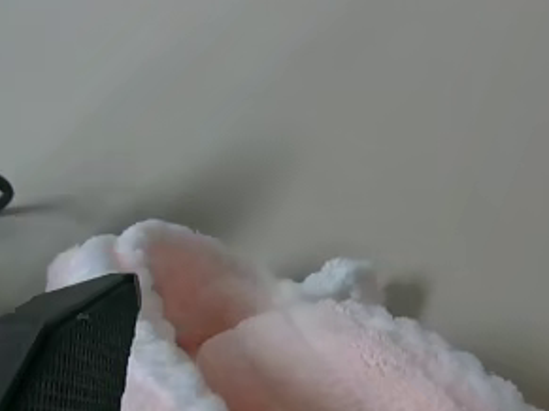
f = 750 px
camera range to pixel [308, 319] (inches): 6.1
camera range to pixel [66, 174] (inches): 12.7
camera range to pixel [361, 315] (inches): 5.9
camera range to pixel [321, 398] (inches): 5.5
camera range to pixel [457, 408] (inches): 4.9
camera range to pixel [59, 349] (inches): 3.0
